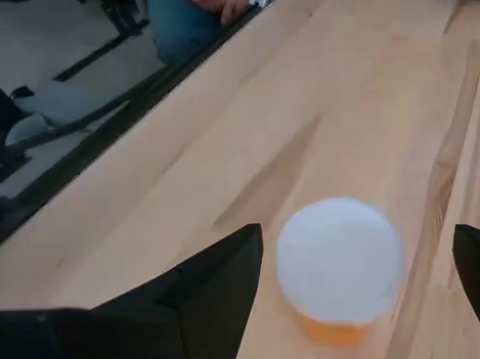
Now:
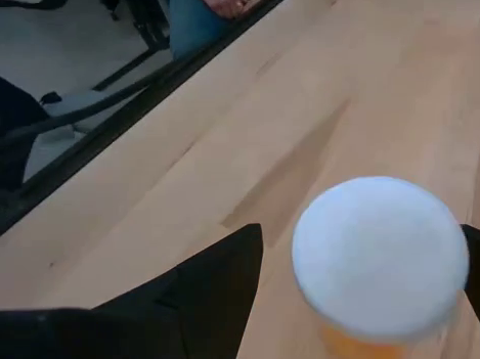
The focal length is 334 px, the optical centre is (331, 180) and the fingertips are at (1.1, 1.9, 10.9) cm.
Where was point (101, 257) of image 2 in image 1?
[104, 258]
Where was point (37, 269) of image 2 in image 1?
[44, 270]
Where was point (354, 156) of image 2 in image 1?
[327, 166]
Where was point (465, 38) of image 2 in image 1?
[427, 56]
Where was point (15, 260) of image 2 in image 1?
[22, 262]
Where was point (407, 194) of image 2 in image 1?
[366, 212]
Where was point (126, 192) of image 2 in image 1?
[123, 197]
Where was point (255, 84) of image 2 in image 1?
[239, 92]
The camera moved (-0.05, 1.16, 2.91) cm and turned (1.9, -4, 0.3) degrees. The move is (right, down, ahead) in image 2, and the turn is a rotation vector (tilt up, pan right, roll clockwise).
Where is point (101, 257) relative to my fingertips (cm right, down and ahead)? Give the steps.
Same point in image 1: (104, 258)
Lens distortion: small
Corrected for the turn = (104, 258) rotated by (-1.9, 4, -0.3) degrees = (135, 267)
Disparity in x = 135 - 101 = 34 px
Pixels from centre = 135 - 331 = -196 px
Depth = (focal length * move right - pixels from centre * move ahead) / disparity = (334 * (-0.05) - (-196) * 2.91) / 34 = (-16.7 - (-570.36)) / 34 = 553.66 / 34 = 16.3 cm
Right of the camera ~ -11.4 cm
Down from the camera ~ 3.8 cm
From the fingertips = (right, down, depth) - fingertips = (-11.4, 3.8, 16.3) - (1.1, 1.9, 10.9) = (-12.5, 1.9, 5.4) cm
Is that point where the fingertips would close? no
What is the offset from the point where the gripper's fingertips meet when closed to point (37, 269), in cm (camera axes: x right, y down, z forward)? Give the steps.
Same point in image 1: (44, 270)
Lens distortion: small
Corrected for the turn = (44, 270) rotated by (-1.9, 4, -0.3) degrees = (80, 278)
Disparity in x = 80 - 37 = 43 px
Pixels from centre = 80 - 331 = -251 px
Depth = (focal length * move right - pixels from centre * move ahead) / disparity = (334 * (-0.05) - (-251) * 2.91) / 43 = (-16.7 - (-730.41)) / 43 = 713.71 / 43 = 16.6 cm
Right of the camera ~ -14.9 cm
Down from the camera ~ 4.5 cm
From the fingertips = (right, down, depth) - fingertips = (-14.9, 4.5, 16.6) - (1.1, 1.9, 10.9) = (-16.0, 2.6, 5.7) cm
Is that point where the fingertips would close? no
